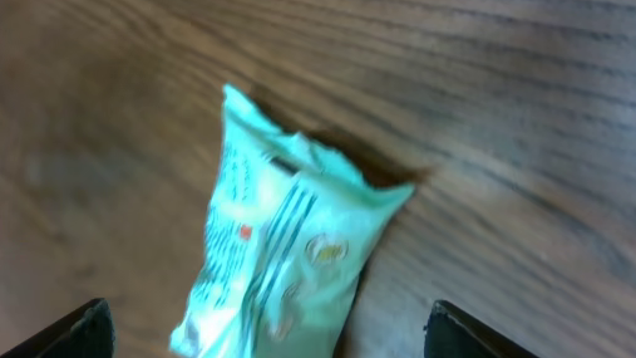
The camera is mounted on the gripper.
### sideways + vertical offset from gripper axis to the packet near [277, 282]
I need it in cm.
right 0.4, down 2.3

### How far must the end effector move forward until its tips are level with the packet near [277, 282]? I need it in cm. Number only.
4.2

